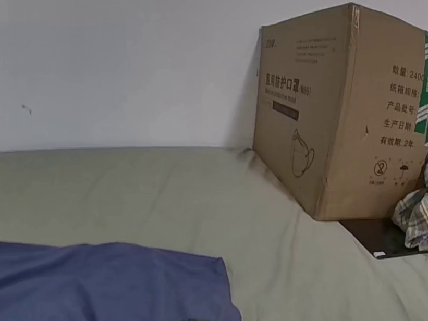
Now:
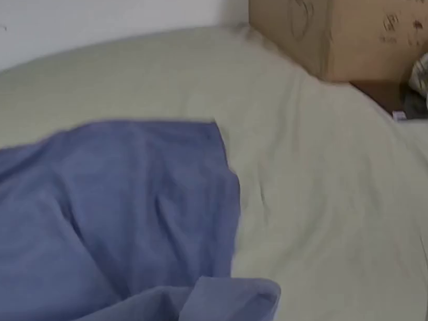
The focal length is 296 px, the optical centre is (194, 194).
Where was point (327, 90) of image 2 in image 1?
[318, 231]
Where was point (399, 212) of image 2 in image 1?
out of view
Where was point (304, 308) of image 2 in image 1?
out of view
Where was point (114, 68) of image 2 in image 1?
[131, 181]
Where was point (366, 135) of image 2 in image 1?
[348, 275]
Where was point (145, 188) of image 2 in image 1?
[163, 314]
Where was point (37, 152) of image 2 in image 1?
[62, 258]
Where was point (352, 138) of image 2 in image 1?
[336, 278]
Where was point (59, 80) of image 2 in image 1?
[78, 182]
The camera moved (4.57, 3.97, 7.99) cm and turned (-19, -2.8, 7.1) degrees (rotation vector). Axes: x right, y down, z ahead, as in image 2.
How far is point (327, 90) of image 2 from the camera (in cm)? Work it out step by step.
Match in image 1: (318, 231)
Lens distortion: too large to triangulate
Depth ~ 51.8 cm
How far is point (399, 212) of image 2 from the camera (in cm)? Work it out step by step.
Match in image 1: out of view, so can't triangulate
Depth ~ 29.4 cm
